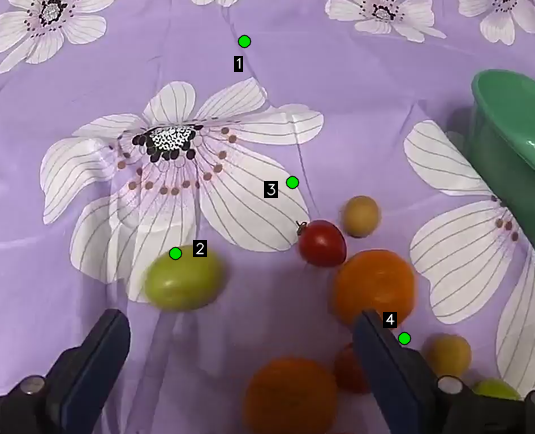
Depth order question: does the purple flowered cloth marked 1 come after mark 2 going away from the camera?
yes
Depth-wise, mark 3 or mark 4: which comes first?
mark 4
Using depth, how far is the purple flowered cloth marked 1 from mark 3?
10.9 inches
